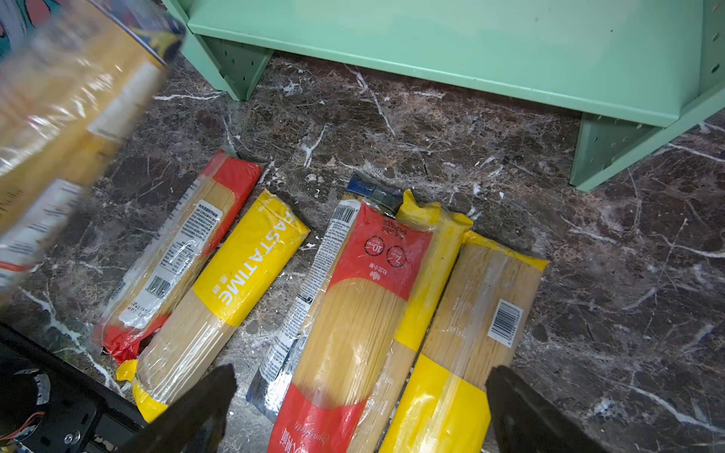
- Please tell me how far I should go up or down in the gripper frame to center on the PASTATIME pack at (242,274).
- Down by 9.0 centimeters
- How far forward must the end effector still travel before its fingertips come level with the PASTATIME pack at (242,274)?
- Approx. 19.2 centimeters
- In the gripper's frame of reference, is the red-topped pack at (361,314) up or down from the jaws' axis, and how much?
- Down by 8.7 centimeters
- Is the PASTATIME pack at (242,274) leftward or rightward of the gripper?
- Left
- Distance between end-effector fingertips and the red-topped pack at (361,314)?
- Approx. 15.2 centimeters
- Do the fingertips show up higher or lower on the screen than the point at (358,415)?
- Higher
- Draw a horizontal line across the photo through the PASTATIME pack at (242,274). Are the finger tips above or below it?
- Below
